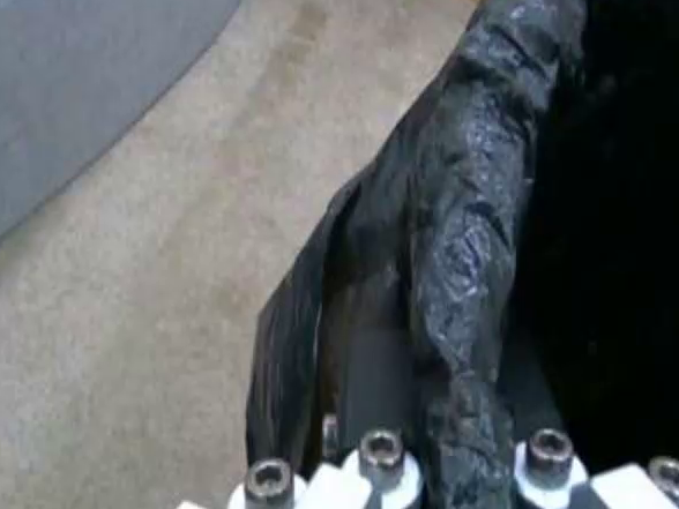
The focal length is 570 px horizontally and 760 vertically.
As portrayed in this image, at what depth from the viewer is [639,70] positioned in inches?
6.58

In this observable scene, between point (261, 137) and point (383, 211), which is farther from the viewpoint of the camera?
point (261, 137)

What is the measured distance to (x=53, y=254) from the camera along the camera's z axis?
0.57m

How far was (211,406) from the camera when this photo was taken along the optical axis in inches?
20.20

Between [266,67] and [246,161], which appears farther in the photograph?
[266,67]

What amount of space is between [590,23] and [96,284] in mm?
514

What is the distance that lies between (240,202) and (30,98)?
214 mm

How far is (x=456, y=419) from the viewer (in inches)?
3.73

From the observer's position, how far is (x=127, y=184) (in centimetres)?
63.7

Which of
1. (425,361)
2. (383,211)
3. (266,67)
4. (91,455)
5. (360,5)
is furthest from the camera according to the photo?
(360,5)

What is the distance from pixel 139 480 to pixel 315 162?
36.6cm

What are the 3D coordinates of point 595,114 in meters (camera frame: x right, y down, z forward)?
(0.078, -0.032, 0.170)

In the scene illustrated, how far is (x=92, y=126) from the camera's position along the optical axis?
0.62 m

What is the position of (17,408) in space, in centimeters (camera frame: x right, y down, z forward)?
(-26.6, 9.6, 47.9)

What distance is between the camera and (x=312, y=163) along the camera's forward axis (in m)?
0.72

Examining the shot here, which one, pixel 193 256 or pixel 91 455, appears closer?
pixel 91 455

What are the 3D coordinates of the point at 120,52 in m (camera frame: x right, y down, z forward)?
(-0.229, -0.158, 0.626)

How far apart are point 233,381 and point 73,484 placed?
146mm

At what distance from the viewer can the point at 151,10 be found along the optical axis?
65.2cm

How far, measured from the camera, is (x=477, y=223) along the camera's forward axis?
11.0 cm

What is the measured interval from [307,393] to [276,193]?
0.54 meters

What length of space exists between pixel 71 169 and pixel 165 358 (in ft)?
0.66

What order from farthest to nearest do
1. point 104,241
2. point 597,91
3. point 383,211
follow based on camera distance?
point 104,241
point 597,91
point 383,211
